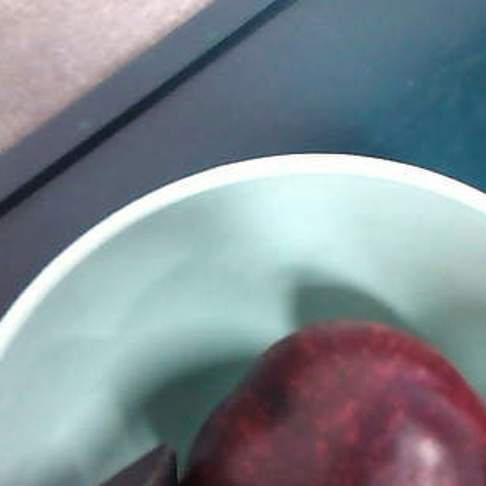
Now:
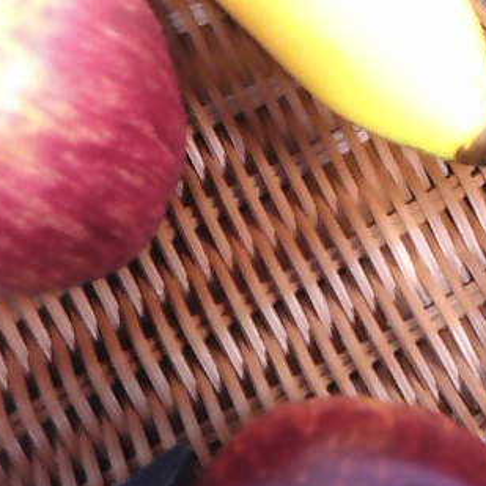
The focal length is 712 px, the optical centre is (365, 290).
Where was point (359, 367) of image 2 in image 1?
out of view
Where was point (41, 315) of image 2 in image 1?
out of view
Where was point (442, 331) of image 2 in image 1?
out of view
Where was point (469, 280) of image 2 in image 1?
out of view
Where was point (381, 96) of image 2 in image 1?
out of view
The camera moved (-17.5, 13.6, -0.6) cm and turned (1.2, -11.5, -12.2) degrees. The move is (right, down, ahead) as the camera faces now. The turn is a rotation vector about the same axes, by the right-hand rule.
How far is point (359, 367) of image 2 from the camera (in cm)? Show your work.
In image 1: out of view, so can't triangulate
Estimated depth: about 15.3 cm
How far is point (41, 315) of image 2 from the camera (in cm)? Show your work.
In image 1: out of view, so can't triangulate
Estimated depth: about 15.6 cm
